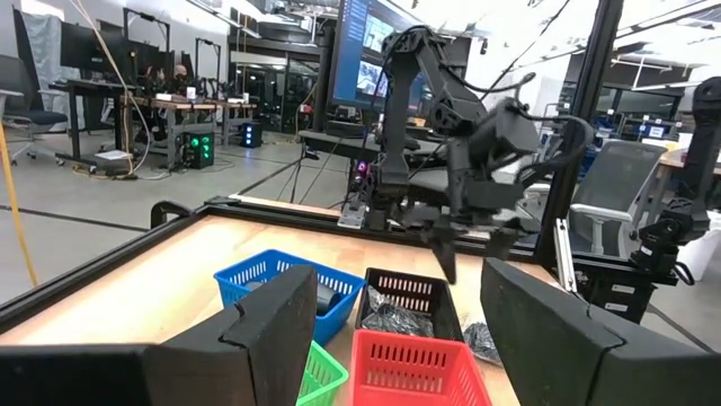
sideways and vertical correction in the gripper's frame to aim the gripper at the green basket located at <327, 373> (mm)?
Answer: left: 42 mm / down: 183 mm
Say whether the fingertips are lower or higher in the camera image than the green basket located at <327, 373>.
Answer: higher
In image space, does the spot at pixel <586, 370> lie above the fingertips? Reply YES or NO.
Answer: NO
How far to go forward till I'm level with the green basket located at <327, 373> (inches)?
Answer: approx. 6 in
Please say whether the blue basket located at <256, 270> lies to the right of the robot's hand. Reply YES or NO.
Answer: NO
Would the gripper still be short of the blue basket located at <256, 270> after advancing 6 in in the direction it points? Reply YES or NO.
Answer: YES
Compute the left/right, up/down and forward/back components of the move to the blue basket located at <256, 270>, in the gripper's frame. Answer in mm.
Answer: left: 157 mm / down: 193 mm / forward: 337 mm
